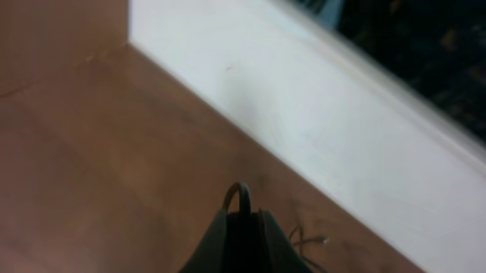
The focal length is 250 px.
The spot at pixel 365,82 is 38 cm above the work surface.
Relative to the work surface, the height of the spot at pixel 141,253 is 0 cm.
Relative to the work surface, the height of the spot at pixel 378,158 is 26 cm.
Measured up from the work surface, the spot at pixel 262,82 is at 23 cm.
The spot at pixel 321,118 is 25 cm above the work surface.
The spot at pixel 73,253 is 0 cm above the work surface.
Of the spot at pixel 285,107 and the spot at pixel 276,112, the spot at pixel 276,112 is lower.
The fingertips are 52 cm off the work surface.
